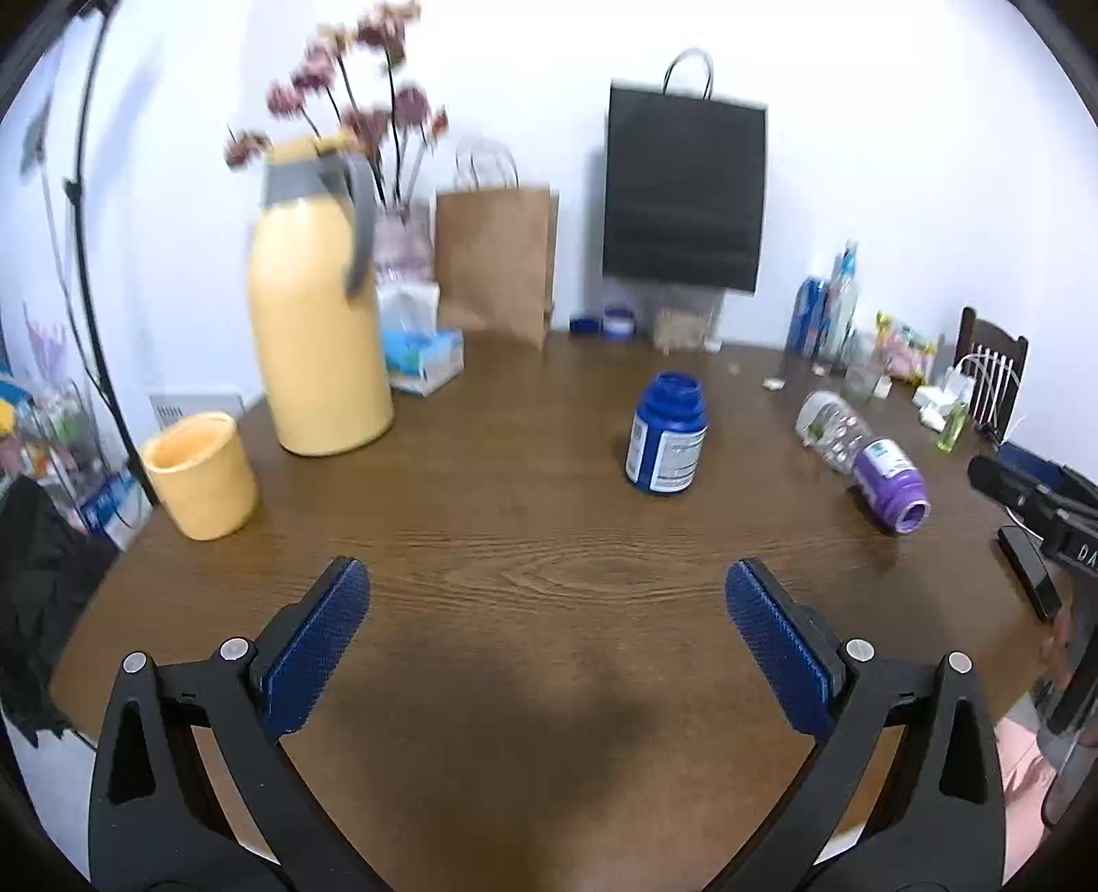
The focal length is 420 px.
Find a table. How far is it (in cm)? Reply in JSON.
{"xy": [550, 481], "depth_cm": 37.1}
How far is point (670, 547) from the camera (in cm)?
30.5
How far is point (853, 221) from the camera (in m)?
0.619
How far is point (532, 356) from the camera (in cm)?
63.1
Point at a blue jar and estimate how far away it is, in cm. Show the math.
Pixel: (666, 440)
Opposite edges: (650, 493), (685, 373)
Span in the image = sqrt((685 - 650)^2 + (493 - 373)^2) = 125 px
True span: about 10.6 cm
Depth = focal length * true span / span in the image = 420 * 10.6 / 125 = 35.6 cm
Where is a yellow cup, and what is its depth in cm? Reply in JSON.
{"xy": [201, 474], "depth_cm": 24.7}
